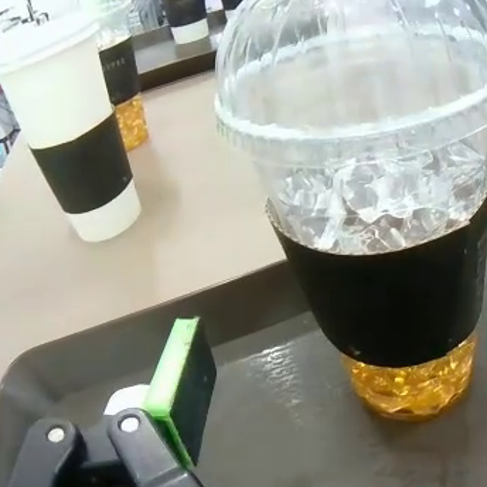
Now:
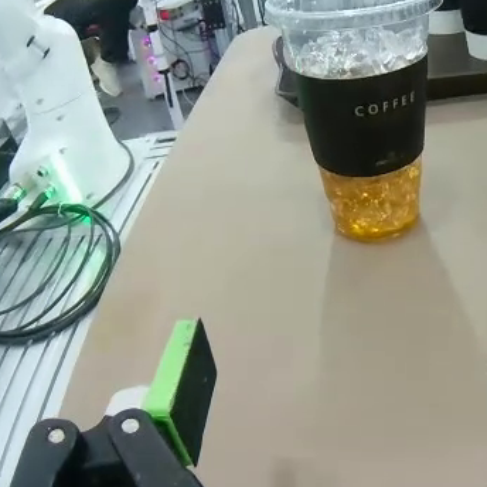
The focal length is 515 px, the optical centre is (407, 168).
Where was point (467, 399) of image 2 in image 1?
[157, 198]
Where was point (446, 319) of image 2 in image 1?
[154, 173]
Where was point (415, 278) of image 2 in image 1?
[142, 162]
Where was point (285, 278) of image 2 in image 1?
hidden
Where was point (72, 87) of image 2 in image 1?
out of view
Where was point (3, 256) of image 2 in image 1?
out of view
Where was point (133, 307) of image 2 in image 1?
out of view
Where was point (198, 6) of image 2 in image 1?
hidden
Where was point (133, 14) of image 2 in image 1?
out of view
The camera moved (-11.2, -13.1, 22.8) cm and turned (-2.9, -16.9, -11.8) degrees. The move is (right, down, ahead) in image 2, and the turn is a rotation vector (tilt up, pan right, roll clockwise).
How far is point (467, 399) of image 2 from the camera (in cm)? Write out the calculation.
Same point in image 1: (157, 198)
Lens distortion: too large to triangulate
Depth ≈ 21.5 cm
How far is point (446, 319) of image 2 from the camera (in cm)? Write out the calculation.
Same point in image 1: (154, 173)
Lens distortion: too large to triangulate
Depth ≈ 25.8 cm
